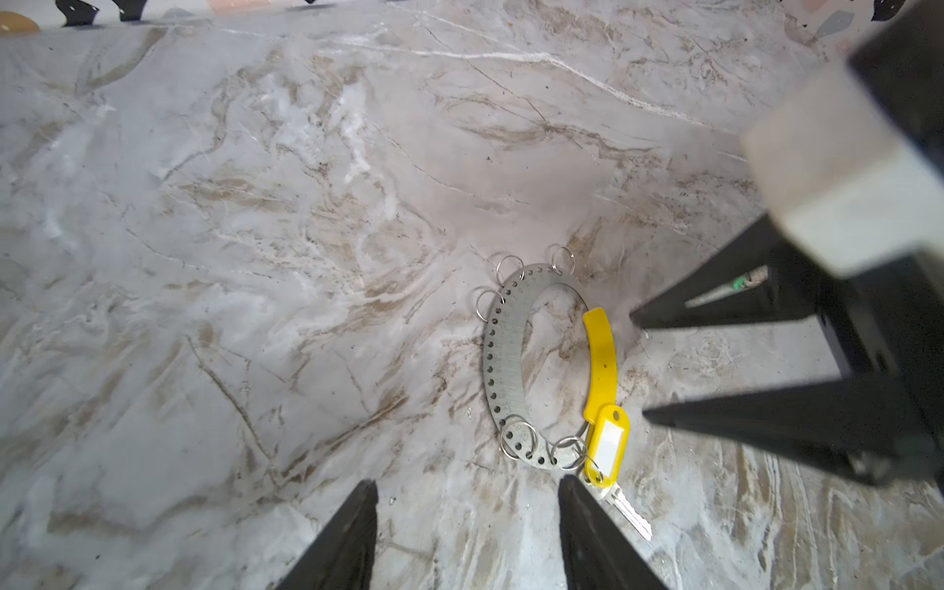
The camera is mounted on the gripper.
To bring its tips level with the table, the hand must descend 11.1 cm.
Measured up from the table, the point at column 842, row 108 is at 18.2 cm.
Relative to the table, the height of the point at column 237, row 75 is 0.0 cm.
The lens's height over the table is 21.6 cm.
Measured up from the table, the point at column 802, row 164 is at 17.5 cm.
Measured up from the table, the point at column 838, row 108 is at 18.2 cm.
